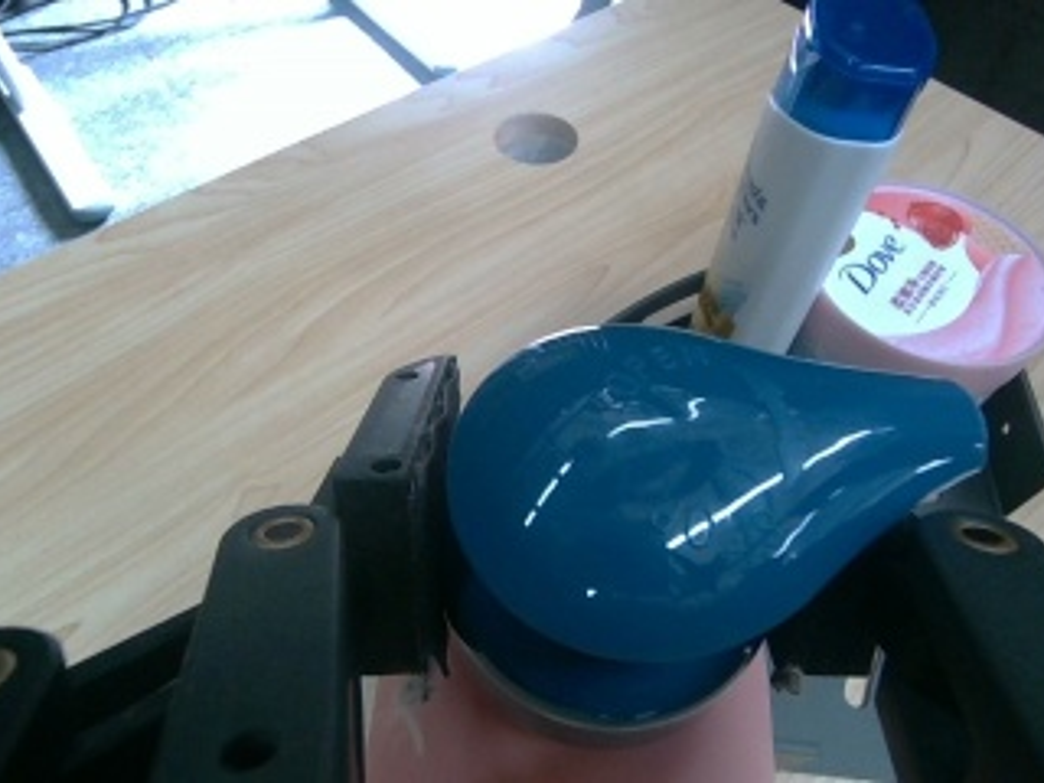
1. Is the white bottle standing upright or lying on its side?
The white bottle is standing upright.
2. Could a parallel gripper set to 5.8 cm close around the glossy blue teardrop cap seen at x=699, y=474? Answer in JSON.
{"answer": true}
3. So how far away from us is the pink Dove jar seen at x=944, y=285 in this picture? Answer in centimetres. Answer in JSON.
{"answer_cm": 26.3}
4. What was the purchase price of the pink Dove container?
The photo cannot show its price.
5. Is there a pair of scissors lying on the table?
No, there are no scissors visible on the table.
